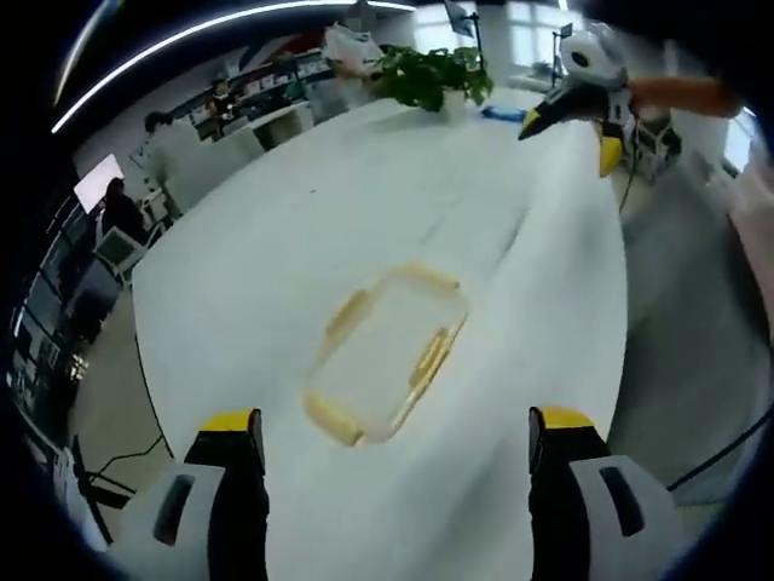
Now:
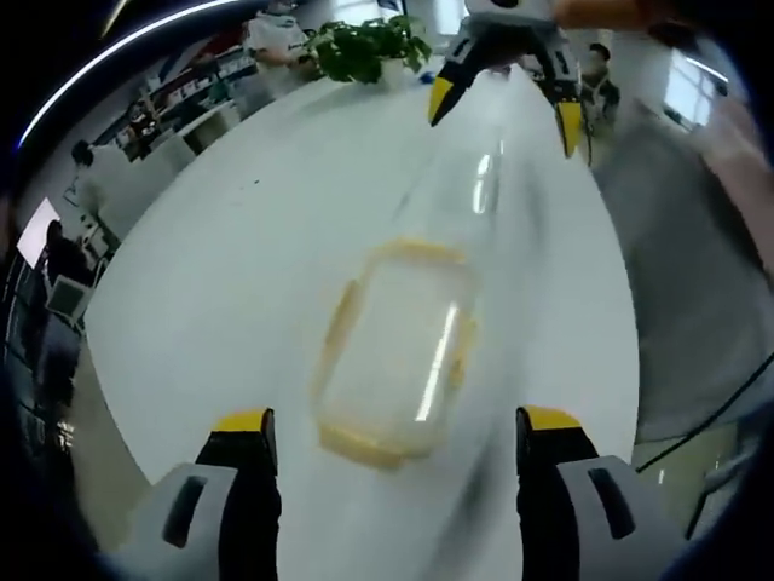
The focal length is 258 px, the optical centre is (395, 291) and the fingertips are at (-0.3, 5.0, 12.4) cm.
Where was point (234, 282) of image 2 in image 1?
[274, 272]
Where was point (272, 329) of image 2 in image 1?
[293, 318]
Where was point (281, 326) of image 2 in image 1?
[300, 316]
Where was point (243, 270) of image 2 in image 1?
[284, 263]
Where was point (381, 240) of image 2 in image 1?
[406, 258]
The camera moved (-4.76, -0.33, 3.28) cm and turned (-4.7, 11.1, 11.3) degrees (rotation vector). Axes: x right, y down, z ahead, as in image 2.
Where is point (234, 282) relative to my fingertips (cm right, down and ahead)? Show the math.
Same point in image 1: (274, 272)
Lens distortion: too large to triangulate
Depth ≈ 26.8 cm
Right of the camera ≈ -19.6 cm
Down from the camera ≈ -1.0 cm
Offset = (right, down, depth) - fingertips = (-19.6, -1.0, 26.8) - (-0.3, 5.0, 12.4) = (-19.3, -6.0, 14.4) cm
Would the fingertips close on that exact spot? no
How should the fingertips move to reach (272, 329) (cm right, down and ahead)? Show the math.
Same point in image 1: (293, 318)
Lens distortion: too large to triangulate
Depth ≈ 22.9 cm
Right of the camera ≈ -12.0 cm
Down from the camera ≈ 3.8 cm
Offset = (right, down, depth) - fingertips = (-12.0, 3.8, 22.9) - (-0.3, 5.0, 12.4) = (-11.7, -1.2, 10.5) cm
Would the fingertips close on that exact spot? no
